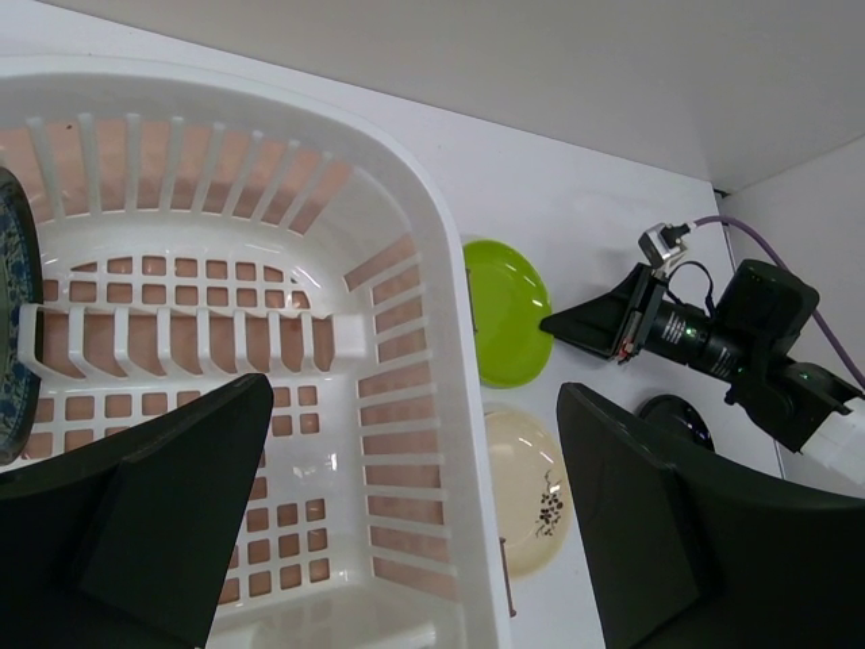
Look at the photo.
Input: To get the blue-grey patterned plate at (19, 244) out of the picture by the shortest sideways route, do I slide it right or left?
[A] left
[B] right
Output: A
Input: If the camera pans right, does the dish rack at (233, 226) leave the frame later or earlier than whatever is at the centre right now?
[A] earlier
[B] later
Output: A
